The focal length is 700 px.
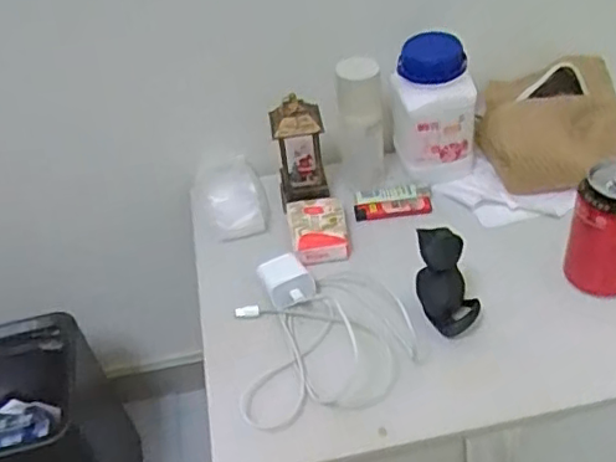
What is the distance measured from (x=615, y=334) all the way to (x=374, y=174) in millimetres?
297

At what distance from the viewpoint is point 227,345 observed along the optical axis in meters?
0.624

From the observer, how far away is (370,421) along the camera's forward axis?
549 mm

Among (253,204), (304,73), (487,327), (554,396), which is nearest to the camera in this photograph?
(554,396)

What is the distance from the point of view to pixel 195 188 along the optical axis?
2.654 feet

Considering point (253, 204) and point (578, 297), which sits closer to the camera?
point (578, 297)

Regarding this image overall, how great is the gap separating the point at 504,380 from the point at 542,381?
3.0 centimetres

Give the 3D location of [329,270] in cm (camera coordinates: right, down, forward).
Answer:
(2.1, 3.8, 67.4)

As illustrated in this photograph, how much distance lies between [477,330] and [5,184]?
52.6 centimetres

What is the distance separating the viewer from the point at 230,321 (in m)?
0.643

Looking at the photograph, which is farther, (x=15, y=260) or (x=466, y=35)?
(x=15, y=260)

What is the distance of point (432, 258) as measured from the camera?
562mm

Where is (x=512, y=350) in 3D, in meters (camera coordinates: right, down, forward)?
(0.176, 0.103, 0.595)

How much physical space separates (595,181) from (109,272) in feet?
2.042

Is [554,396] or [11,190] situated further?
[11,190]

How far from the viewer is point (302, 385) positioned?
1.893 feet

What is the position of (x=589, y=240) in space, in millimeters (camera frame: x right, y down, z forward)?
(245, 8, 602)

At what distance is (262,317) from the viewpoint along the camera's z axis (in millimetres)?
643

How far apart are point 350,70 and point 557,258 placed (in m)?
0.272

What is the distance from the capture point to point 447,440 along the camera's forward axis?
551 millimetres

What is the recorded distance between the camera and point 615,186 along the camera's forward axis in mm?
571

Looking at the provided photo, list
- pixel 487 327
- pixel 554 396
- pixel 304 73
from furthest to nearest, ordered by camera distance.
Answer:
pixel 304 73 → pixel 487 327 → pixel 554 396

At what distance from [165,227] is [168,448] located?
0.286 meters
